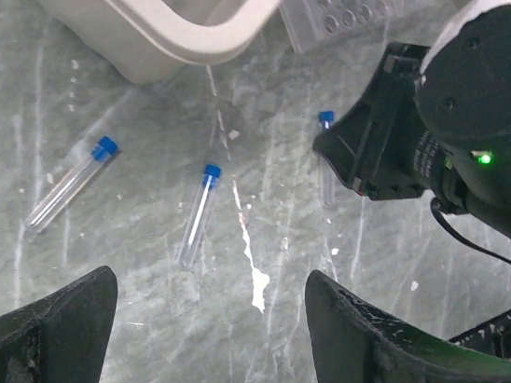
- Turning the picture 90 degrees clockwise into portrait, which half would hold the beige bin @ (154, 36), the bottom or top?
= top
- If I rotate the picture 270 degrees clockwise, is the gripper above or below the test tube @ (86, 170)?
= above
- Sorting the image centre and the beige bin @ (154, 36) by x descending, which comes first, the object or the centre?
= the centre
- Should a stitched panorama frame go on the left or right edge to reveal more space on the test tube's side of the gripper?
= left
